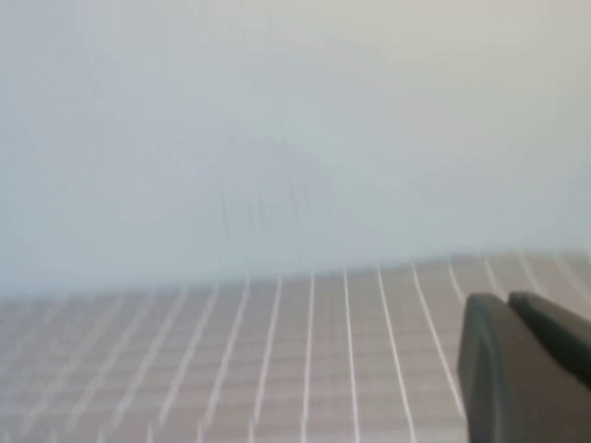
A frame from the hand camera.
- I want to know how far the point at (105, 53) is from the pale wall near (278, 121). Use centimetres.
- Approx. 24.3 cm
- What's the range from the camera to the pale wall near (278, 121) (centimetres)?
- Approx. 75.9 cm
- Going by depth from the camera, is the point at (208, 44) the nearer one relative to the point at (494, 330)? True or false?
- False
- Compute the depth of the point at (587, 132) in camera coordinates. Use centimetres.
- Approx. 74.3 cm
- For this image, determine the depth of the point at (577, 219). Use centimetres.
- Approx. 79.4 cm
- For this image, is the camera closer to the point at (73, 292) or not, when compared with the point at (105, 53)? True or false?
- False
